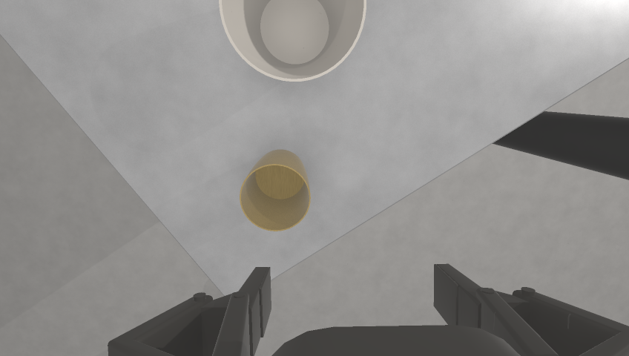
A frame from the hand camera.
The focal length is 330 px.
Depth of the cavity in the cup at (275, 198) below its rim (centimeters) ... 7 cm
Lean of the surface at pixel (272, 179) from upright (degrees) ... 90°
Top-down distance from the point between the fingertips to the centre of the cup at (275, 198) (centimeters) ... 5 cm
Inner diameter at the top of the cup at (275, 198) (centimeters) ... 5 cm
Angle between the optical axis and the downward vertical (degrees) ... 15°
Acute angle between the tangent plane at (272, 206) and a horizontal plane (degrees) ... 88°
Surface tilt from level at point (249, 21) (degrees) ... 77°
